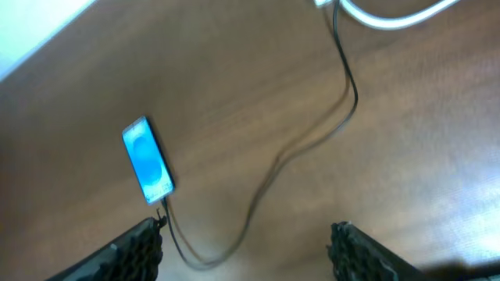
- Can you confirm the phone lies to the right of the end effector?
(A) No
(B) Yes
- A
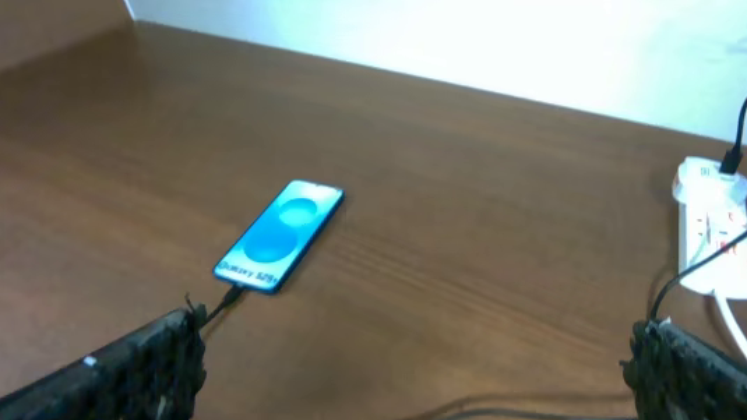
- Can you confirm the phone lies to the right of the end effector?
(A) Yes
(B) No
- B
